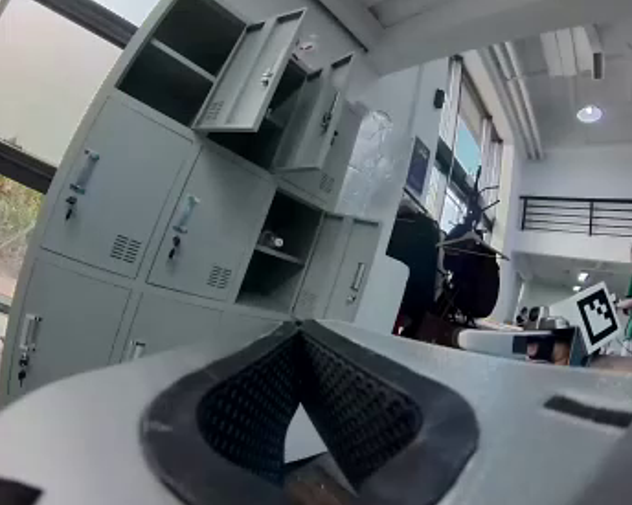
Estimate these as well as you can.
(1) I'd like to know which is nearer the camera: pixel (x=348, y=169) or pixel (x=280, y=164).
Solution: Pixel (x=280, y=164)
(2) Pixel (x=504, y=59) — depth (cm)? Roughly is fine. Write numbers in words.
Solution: Three hundred thirty-eight centimetres
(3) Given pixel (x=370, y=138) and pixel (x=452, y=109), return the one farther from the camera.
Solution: Pixel (x=452, y=109)
